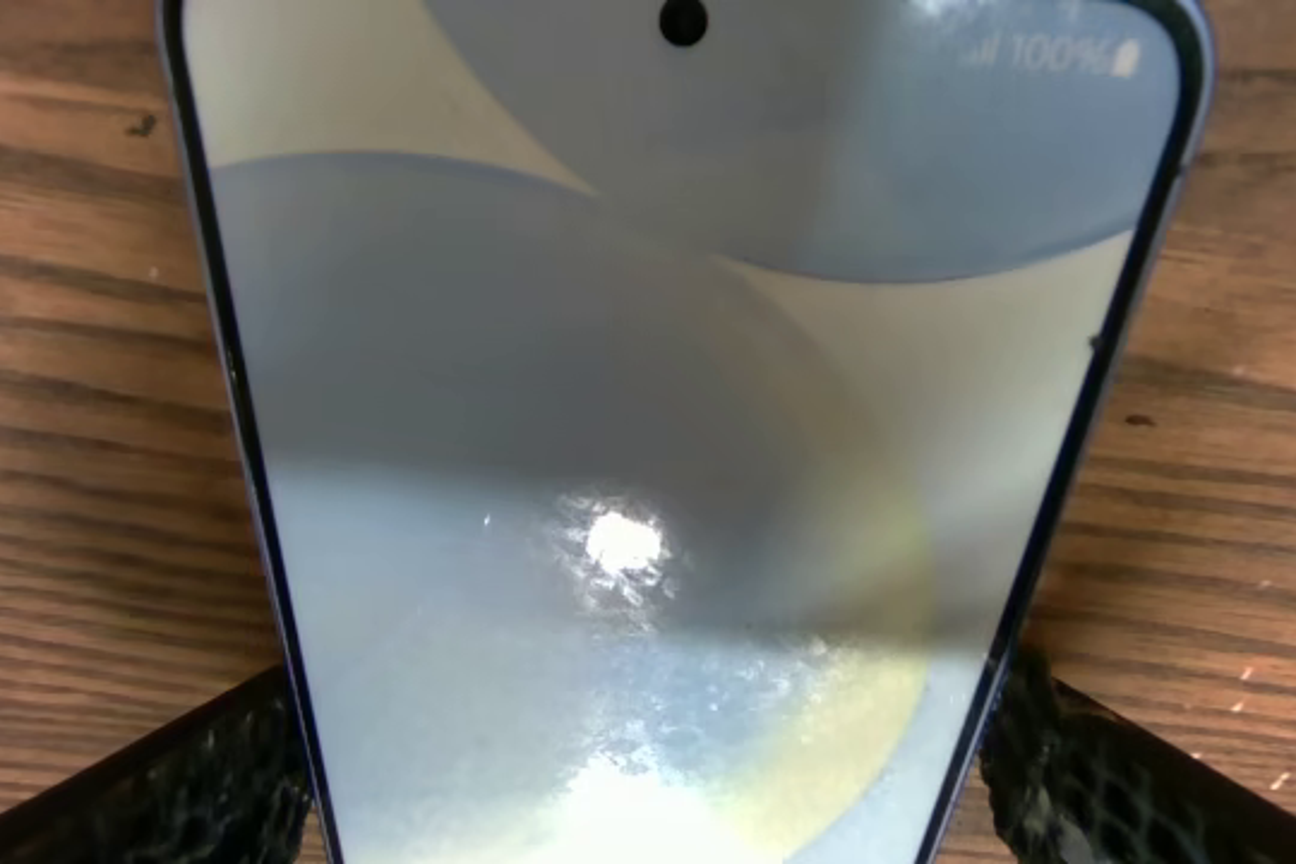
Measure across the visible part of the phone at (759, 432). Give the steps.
Actual span ≈ 8.3 cm
Edge pixels: (238, 432), (1086, 432)
Apparent span = 1086 − 238 = 848 px
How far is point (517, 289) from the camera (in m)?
0.069
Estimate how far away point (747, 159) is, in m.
0.064
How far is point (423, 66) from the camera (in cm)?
6.1
